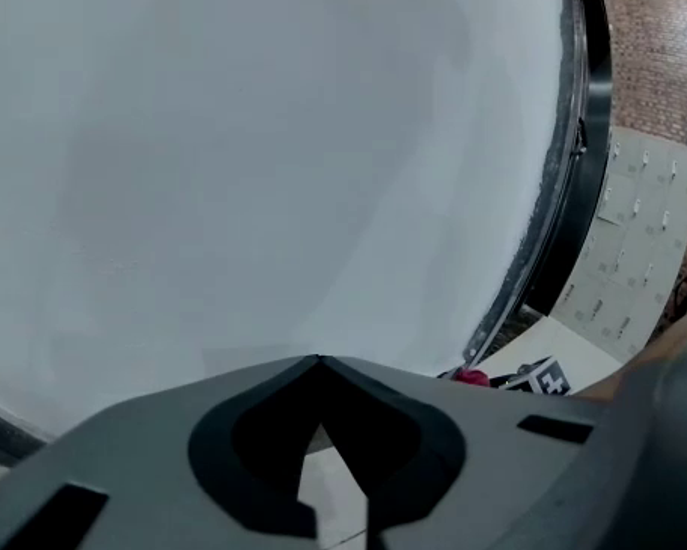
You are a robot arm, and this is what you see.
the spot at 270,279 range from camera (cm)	16.1
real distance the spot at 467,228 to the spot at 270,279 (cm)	23.6
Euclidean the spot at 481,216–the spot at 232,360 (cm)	32.0
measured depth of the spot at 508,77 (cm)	18.1
